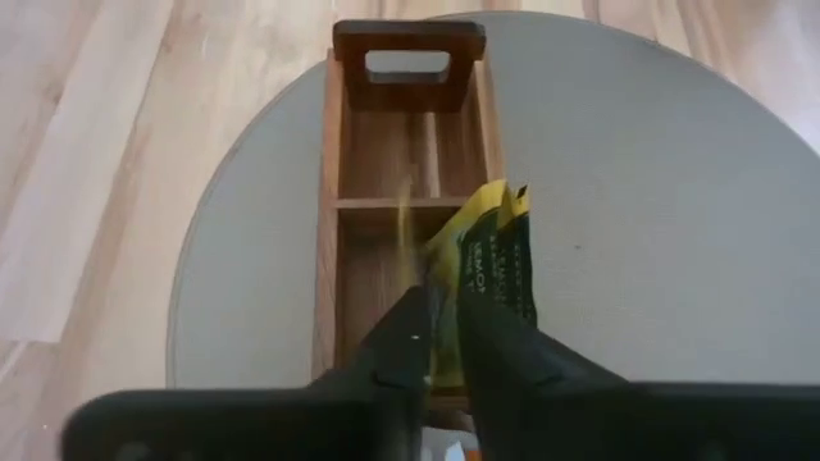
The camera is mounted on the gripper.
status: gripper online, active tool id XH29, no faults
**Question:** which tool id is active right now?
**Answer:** XH29

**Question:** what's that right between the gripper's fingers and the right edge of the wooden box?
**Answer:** those are yellow and dark green packets with lemon written on them.

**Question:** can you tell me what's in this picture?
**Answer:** a dark gripper is reaching over a wooden box with compartments and some yellow and dark green packets, on a round grey surface above a wood floor.

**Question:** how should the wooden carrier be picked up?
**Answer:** by the cut-out handle

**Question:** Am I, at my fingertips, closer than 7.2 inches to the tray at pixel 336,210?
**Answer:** Yes.

